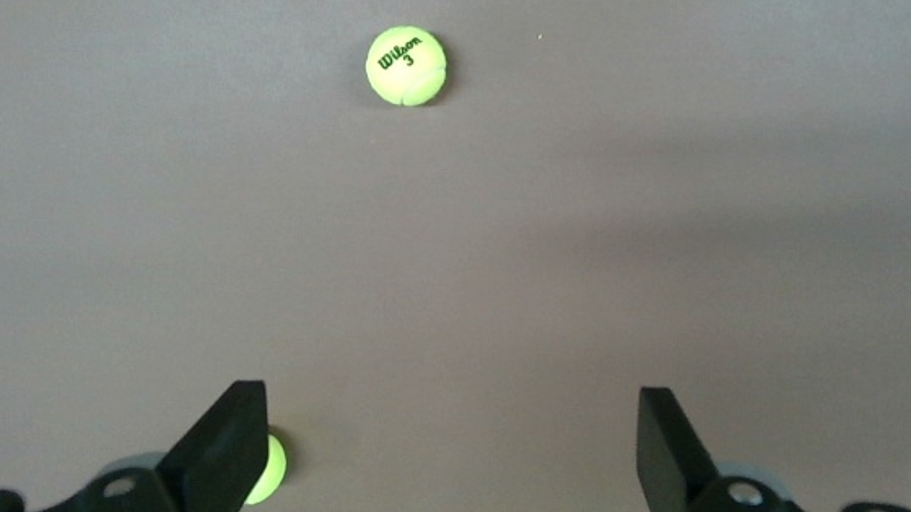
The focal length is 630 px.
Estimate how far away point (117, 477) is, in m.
0.107
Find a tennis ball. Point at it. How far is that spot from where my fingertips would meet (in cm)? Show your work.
Where the fingertips would meet: pixel (453, 422), depth ~ 16.4 cm
Tennis ball: pixel (407, 62), depth ~ 52.5 cm
Forward = object depth - fingertip depth = 52.5 - 16.4 = 36.1 cm
Right of the fingertips ~ -6.1 cm
Down from the fingertips ~ -16.3 cm
Straight-line distance = sqrt(forward**2 + right**2 + down**2) = sqrt(36.1**2 + (-6.1)**2 + (-16.3)**2) = 40.1 cm
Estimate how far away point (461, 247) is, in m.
0.613
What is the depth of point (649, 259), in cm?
61.6
